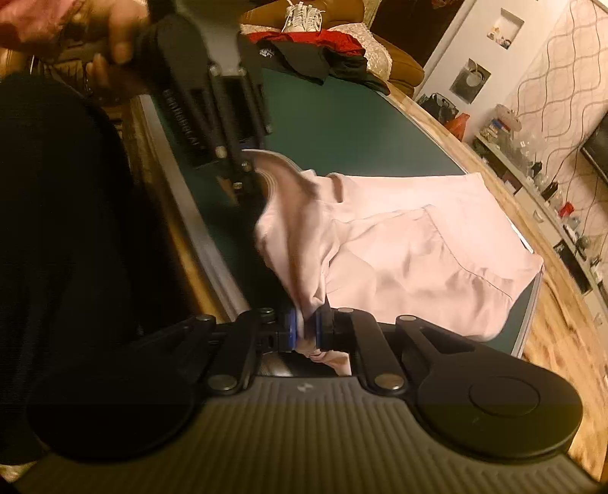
nearer of the point at x=395, y=145 and the point at x=235, y=372: the point at x=235, y=372
sensor-to-point at x=442, y=46 distance: 179.9 cm
the point at x=453, y=149 distance from lens: 64.1 cm
nearer item, the point at x=208, y=427 vs the point at x=375, y=360: the point at x=208, y=427
the point at x=423, y=60 observed depth: 192.3 cm
